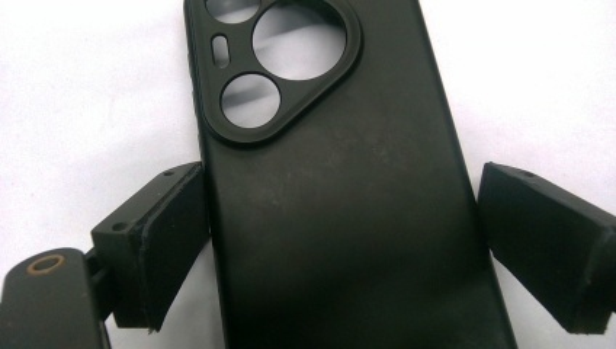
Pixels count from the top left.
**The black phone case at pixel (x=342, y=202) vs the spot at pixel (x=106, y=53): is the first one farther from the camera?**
No.

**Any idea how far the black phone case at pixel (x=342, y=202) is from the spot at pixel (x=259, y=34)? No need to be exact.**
0.07 m.

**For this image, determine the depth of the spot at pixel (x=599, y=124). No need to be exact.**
0.10 m.

